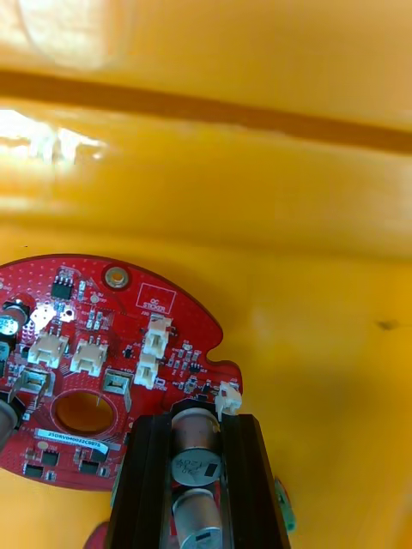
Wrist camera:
(1) Camera-to-pixel (342, 388) range? Report lengths in mm. Roughly is fine. Digits only.
Solution: 134
(2) Say the depth of pixel (72, 316). Report lengths in mm. Roughly is fine. Digits only.
Solution: 104
(3) How far from the camera would you say pixel (281, 26) is? Report lengths in mm. Roughly is fine. Digits only.
Solution: 94
(4) From the camera's point of view, is pixel (336, 39) more than 60 mm away?
Solution: Yep.
(5) How much distance separates the camera from pixel (44, 109)? Report lengths in mm. Roughly is fine. Digits only.
Solution: 94
(6) For the log: distance between pixel (72, 316) and pixel (336, 39)? Report lengths in mm. Roughly is fine. Digits only.
Solution: 114
(7) depth from camera for pixel (134, 33)
Report lengths in mm. Roughly is fine. Digits only.
Solution: 91
(8) How much distance separates the camera from pixel (131, 352)? Report lengths in mm. Roughly is fine. Digits only.
Solution: 108
